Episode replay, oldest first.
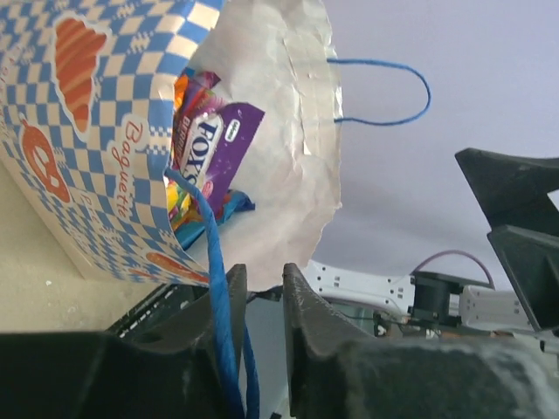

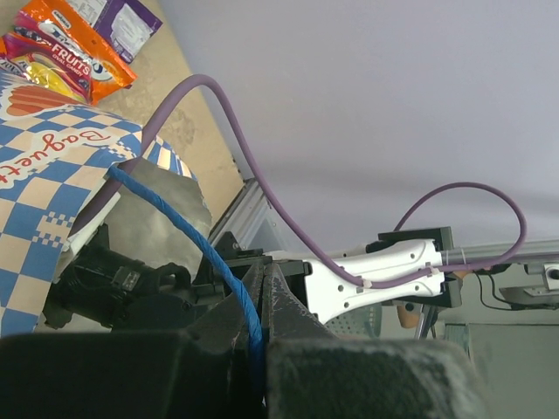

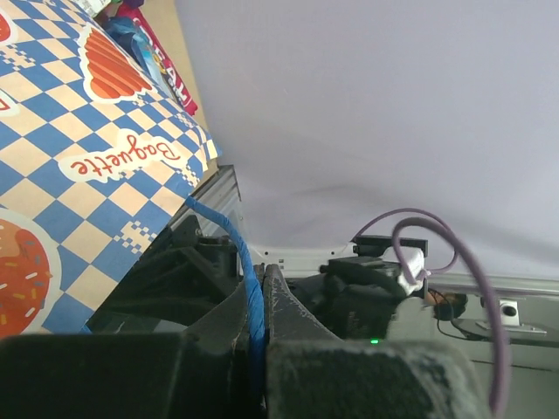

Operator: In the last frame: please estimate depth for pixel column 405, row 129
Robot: 26.2 in
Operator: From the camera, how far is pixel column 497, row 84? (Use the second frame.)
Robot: 23.8 in
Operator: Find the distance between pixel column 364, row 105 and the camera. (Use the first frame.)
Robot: 27.7 in
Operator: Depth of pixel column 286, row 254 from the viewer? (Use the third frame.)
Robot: 24.9 in
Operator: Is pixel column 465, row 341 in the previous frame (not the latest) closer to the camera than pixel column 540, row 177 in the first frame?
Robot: no
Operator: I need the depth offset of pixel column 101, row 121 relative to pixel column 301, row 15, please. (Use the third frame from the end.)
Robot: -8.0 in
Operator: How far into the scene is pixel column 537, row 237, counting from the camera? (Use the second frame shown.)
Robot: 29.9 in
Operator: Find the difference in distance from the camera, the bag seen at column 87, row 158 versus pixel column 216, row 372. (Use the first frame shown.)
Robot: 4.3 in
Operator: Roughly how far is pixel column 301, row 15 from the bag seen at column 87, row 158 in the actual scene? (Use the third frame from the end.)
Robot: 11.5 in
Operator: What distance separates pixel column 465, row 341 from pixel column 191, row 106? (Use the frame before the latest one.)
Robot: 136.0 in
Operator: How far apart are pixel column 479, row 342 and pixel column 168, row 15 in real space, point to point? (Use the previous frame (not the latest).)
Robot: 143.5 in
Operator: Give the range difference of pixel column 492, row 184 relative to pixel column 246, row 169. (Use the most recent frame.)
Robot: -5.9 in
